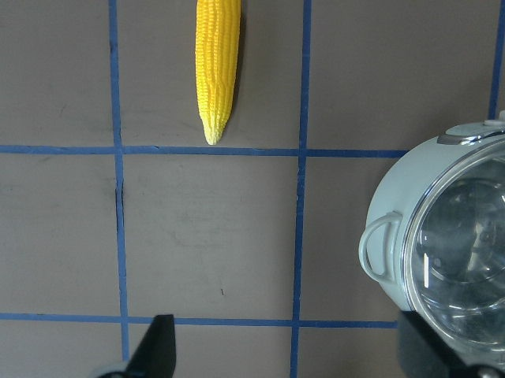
Would cropping away the right half of the photo leave the lid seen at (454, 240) in it? No.
Going sideways from the left border of the picture to the lid, would the path cross the corn's horizontal position? Yes.
After rotating the image 180 degrees, would the lid be shown lower than the corn? No.
On a round trip from its current spot to the corn and back, does the gripper's return leg head left in the camera view? No.
In OpenGL-style texture coordinates with v = 0 at the bottom of the image, which has the smaller v, the corn or the lid? The lid.
